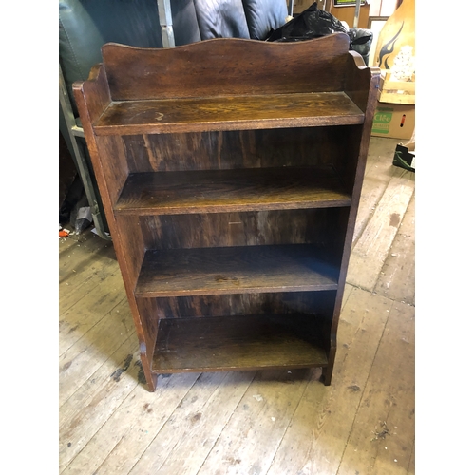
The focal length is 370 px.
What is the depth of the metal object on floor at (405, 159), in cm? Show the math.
Edge pixels: (397, 144), (414, 172)
True size ≈ 23.9 cm
Size in pixels = √((414 - 397)² + (172 - 144)²) = 33 px
Distance = focal length × true size / size in pixels = 370 × 23.9 / 33 = 268.0 cm
